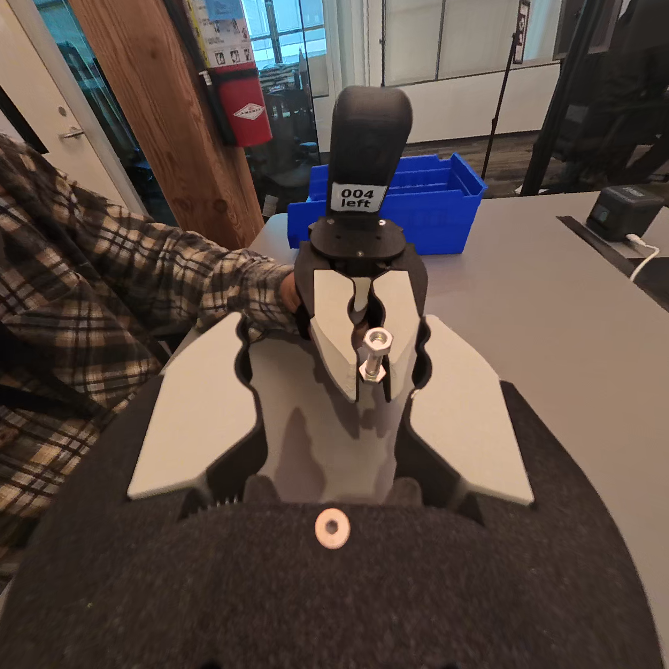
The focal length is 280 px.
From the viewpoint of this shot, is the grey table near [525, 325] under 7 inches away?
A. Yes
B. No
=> B.
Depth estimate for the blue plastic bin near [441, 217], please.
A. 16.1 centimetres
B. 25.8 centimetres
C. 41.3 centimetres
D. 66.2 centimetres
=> C.
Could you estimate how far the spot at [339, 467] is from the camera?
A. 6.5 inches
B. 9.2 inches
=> B.
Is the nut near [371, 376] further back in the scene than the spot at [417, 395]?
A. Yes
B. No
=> A.
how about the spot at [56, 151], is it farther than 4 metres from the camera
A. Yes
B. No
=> B.
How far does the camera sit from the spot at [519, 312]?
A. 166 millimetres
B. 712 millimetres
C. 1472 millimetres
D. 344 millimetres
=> D.
